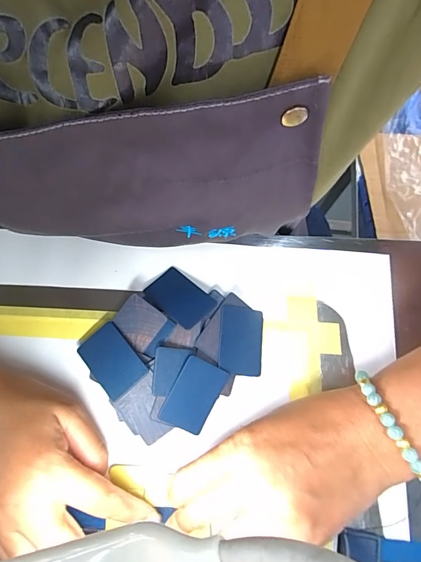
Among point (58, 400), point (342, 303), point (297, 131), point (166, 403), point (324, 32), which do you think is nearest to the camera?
point (324, 32)

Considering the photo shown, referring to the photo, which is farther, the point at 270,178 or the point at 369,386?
the point at 369,386

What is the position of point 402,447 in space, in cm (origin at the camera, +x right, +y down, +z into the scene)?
(10.2, 9.0, 20.4)

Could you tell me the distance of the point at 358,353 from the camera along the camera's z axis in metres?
0.293

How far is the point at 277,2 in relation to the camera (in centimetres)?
15.5

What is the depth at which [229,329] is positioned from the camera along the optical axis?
0.924ft

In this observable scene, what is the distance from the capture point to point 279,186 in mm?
208

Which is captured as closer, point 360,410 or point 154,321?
point 360,410

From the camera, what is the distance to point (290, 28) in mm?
158

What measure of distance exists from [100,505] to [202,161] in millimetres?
205

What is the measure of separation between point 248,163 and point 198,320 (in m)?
0.129

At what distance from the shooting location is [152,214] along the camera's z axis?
221 millimetres

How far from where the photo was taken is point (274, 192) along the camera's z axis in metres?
0.209

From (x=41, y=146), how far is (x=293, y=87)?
118 mm

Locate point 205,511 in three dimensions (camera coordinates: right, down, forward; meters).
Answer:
(-0.004, 0.136, 0.212)

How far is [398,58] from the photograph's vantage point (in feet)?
0.564

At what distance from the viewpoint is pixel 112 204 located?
211mm

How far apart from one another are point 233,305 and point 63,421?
0.146 meters

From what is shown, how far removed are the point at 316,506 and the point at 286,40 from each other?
8.77 inches

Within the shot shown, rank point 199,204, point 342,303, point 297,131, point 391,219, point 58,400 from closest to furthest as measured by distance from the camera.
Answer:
point 297,131
point 199,204
point 58,400
point 342,303
point 391,219

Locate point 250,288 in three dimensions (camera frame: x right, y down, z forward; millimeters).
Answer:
(31, 6, 305)

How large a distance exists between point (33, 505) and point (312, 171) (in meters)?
0.242

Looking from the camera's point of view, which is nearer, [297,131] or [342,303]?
[297,131]
